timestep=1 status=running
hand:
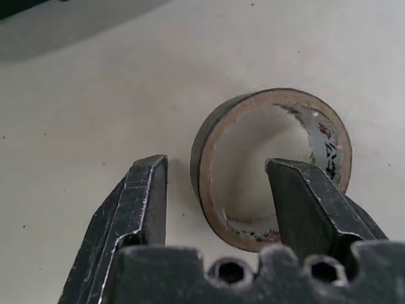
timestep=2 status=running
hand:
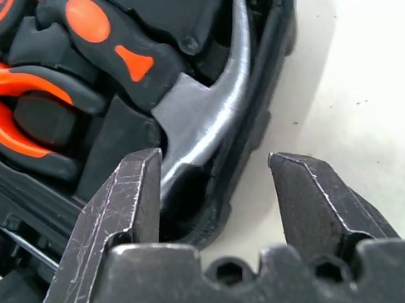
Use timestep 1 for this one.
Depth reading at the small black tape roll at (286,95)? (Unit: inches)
approximately 4.1 inches

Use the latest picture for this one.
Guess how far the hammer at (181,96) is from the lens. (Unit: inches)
approximately 5.5 inches

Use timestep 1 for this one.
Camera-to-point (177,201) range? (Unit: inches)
approximately 4.3 inches

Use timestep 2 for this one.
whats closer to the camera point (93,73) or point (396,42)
point (396,42)

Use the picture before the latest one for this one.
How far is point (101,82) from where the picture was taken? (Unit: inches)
approximately 4.4 inches

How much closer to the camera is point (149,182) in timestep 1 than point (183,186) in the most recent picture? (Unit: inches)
2.1 inches

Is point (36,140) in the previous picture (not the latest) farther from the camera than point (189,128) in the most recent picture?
no

